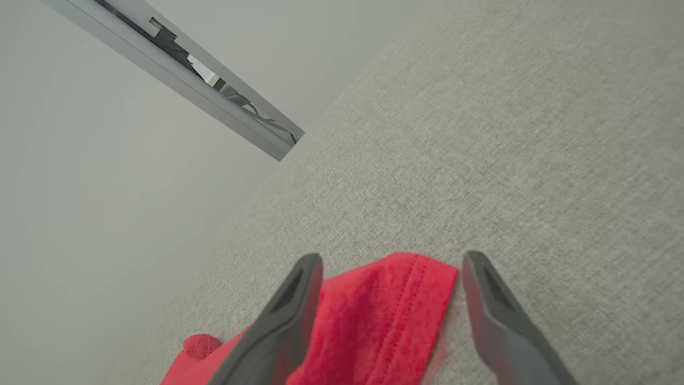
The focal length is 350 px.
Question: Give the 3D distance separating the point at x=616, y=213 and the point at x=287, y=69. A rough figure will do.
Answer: 54 cm.

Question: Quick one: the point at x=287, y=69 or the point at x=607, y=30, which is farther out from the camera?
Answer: The point at x=287, y=69.

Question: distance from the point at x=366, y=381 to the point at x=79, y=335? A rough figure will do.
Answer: 76 cm.

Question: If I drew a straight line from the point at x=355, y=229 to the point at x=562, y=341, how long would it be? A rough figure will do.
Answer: 12 cm.

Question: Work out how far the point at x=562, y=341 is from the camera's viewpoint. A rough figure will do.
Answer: 9 cm.

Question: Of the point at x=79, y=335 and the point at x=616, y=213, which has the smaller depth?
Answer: The point at x=616, y=213.

